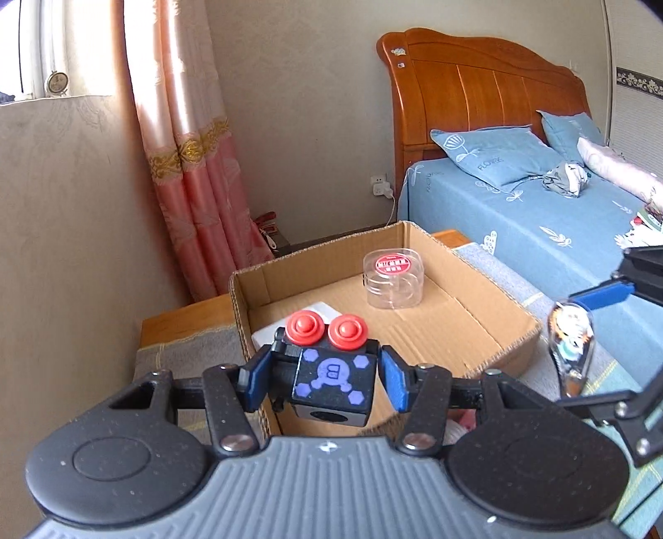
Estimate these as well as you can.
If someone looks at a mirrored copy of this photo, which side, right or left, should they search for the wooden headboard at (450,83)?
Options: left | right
left

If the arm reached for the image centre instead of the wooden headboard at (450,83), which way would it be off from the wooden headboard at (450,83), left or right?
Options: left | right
left

